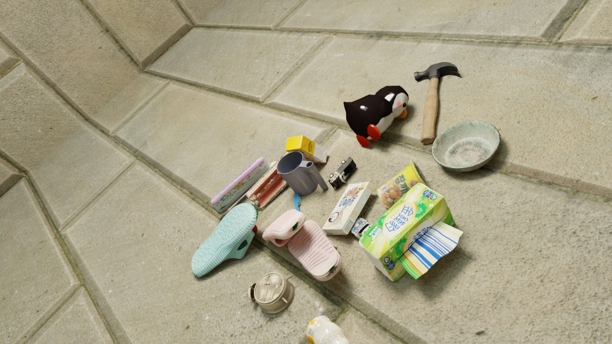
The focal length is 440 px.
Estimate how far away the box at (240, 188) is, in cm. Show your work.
Edge pixels: (214, 208), (266, 161)
Physical size ≈ 22.0 cm
Size in the image = √((266 − 214)² + (208 − 161)²) = 70 px
Distance = focal length × physical size ÷ size in the image = 440 × 22.0 ÷ 70 = 138.3 cm
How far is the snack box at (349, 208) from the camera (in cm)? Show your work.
Edge pixels: (365, 181), (333, 235)
Physical size ≈ 15.6 cm
Size in the image = √((365 − 333)² + (235 − 181)²) = 63 px
Distance = focal length × physical size ÷ size in the image = 440 × 15.6 ÷ 63 = 109.0 cm
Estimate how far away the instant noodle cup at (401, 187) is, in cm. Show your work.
Edge pixels: (379, 198), (422, 172)
Physical size ≈ 11.7 cm
Size in the image = √((422 − 379)² + (198 − 172)²) = 50 px
Distance = focal length × physical size ÷ size in the image = 440 × 11.7 ÷ 50 = 103.0 cm
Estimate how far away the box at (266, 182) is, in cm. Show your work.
Edge pixels: (279, 160), (246, 195)
Physical size ≈ 14.1 cm
Size in the image = √((279 − 246)² + (195 − 160)²) = 48 px
Distance = focal length × physical size ÷ size in the image = 440 × 14.1 ÷ 48 = 129.2 cm
